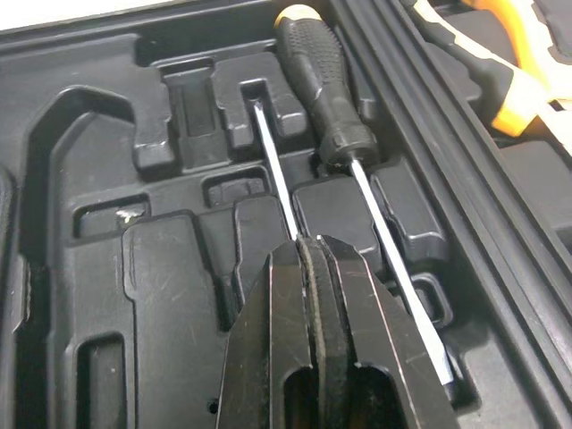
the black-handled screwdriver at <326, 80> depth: 132 millimeters
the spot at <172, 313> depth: 100 millimeters
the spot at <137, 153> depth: 126 millimeters
